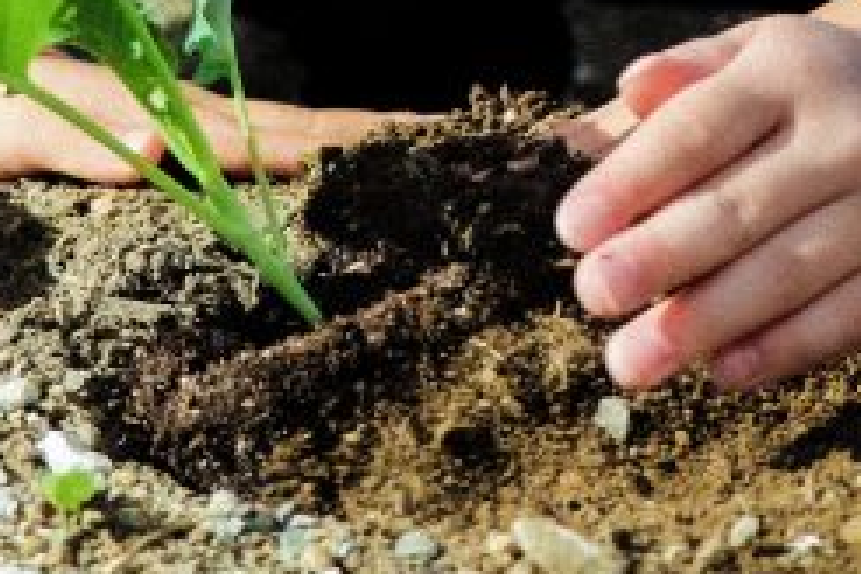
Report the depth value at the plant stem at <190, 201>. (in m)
0.619 meters
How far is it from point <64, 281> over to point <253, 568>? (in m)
0.114 meters
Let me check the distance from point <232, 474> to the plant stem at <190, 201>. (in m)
0.061 meters
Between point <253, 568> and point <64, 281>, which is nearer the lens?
point <253, 568>
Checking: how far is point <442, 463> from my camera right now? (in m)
0.595 meters
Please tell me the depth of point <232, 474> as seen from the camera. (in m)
0.598 meters
